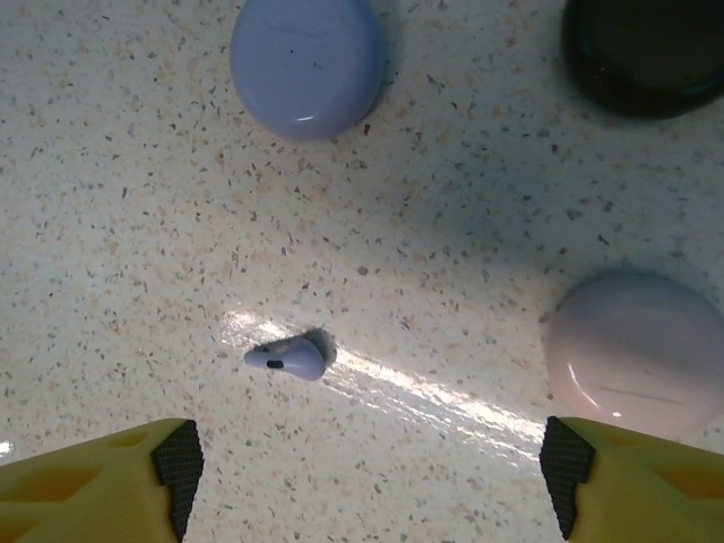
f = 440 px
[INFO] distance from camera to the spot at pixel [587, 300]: 128 mm
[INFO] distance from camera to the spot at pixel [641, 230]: 132 mm
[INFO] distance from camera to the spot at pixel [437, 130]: 143 mm
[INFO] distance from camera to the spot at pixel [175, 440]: 83 mm
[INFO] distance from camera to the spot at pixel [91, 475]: 69 mm
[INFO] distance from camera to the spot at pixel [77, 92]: 176 mm
